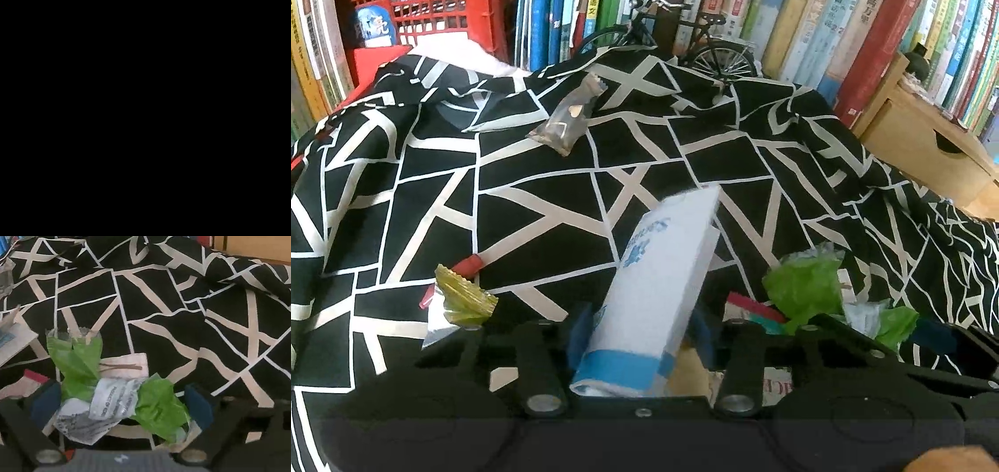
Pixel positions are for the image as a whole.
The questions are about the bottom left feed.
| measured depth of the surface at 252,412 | 8.3 centimeters |
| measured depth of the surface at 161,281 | 27.3 centimeters |
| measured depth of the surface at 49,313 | 25.9 centimeters |
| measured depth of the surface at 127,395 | 14.3 centimeters |
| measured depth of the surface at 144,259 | 29.5 centimeters |
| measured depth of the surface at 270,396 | 17.8 centimeters |
